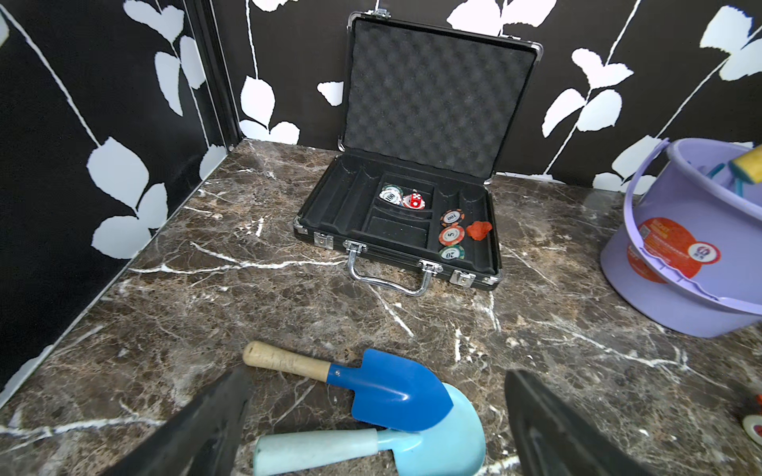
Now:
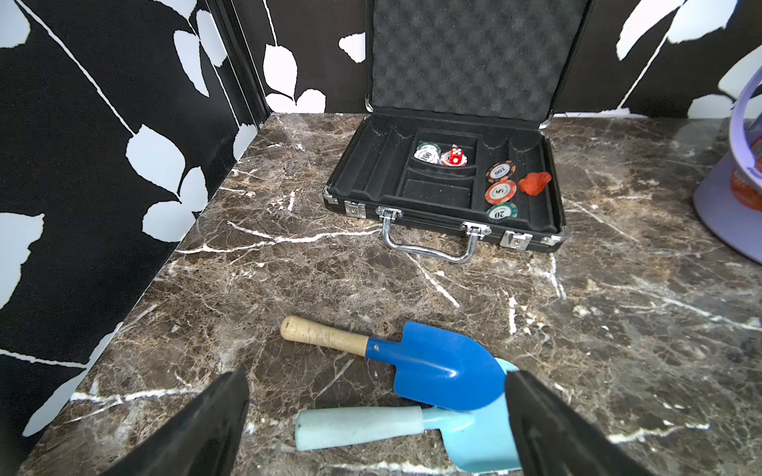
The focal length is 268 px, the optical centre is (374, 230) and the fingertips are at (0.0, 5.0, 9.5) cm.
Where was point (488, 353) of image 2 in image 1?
[437, 378]
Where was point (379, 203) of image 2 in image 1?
[347, 237]
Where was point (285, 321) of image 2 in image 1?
[249, 346]
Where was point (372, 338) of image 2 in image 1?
[334, 364]
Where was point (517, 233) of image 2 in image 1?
[463, 272]
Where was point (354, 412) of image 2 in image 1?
[313, 436]
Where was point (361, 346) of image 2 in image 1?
[323, 372]
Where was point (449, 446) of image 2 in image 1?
[400, 465]
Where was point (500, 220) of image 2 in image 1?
[450, 260]
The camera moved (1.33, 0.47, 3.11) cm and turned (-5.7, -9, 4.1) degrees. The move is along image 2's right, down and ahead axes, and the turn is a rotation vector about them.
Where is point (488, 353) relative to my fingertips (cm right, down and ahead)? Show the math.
Same point in image 1: (437, 378)
Lens distortion: small
Without the rotation = (437, 378) rotated by (5.7, 9, -4.1) degrees = (489, 345)
Parallax in y = 345 − 353 = -8 px, too small to triangulate
Depth ≈ 23.4 cm
Right of the camera ≈ 10.0 cm
Down from the camera ≈ 10.1 cm
From the fingertips = (right, down, depth) − fingertips = (10.0, 10.1, 23.4) − (0.0, 5.0, 9.5) = (10.0, 5.1, 13.9) cm
Between the fingers? no
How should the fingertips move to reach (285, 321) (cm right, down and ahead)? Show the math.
Same point in image 1: (249, 346)
Lens distortion: small
Without the rotation = (249, 346) rotated by (5.7, 9, -4.1) degrees = (307, 317)
Parallax in x = 307 − 285 = 22 px
Pixels from centre = 307 − 374 = -67 px
Depth = (focal length × move right − pixels from centre × move ahead) / parallax = (268 × 1.33 − (-67) × 3.11) / 22 = (356.44 − (-208.37)) / 22 = 564.81 / 22 = 25.7 cm
Right of the camera ≈ -8.5 cm
Down from the camera ≈ 8.1 cm
From the fingertips = (right, down, depth) − fingertips = (-8.5, 8.1, 25.7) − (0.0, 5.0, 9.5) = (-8.5, 3.1, 16.2) cm
Between the fingers? no
